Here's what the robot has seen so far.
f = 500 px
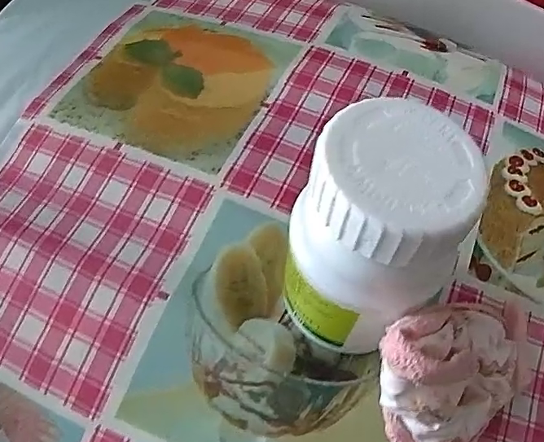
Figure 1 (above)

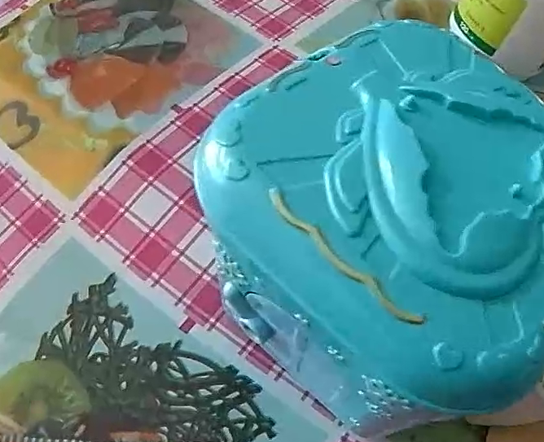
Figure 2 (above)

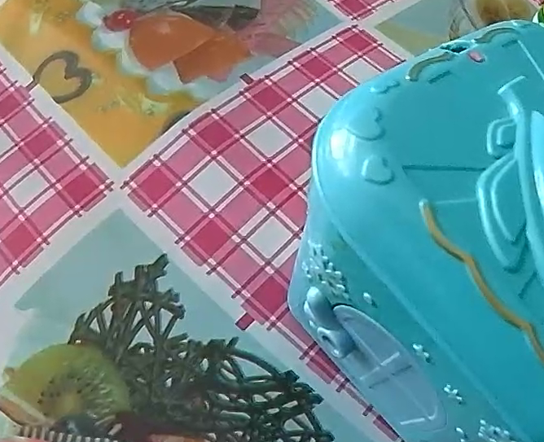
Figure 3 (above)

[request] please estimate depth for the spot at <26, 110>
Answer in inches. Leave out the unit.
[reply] 6.6
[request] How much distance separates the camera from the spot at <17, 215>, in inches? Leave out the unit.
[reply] 5.9
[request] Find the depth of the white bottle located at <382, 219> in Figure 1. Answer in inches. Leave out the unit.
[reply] 5.0
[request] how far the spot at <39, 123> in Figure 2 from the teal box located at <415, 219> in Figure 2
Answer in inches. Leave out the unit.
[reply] 6.7
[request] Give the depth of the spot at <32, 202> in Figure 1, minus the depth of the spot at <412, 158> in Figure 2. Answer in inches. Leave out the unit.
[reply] 6.2
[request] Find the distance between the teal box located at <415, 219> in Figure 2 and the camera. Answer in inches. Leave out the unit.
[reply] 3.2
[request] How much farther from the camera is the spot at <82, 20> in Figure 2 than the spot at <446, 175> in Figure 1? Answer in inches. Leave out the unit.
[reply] 3.5
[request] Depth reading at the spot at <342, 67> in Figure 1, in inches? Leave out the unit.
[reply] 11.8
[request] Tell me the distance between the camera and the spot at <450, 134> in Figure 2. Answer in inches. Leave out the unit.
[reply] 3.7
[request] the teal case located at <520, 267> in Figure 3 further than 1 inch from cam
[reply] Yep.
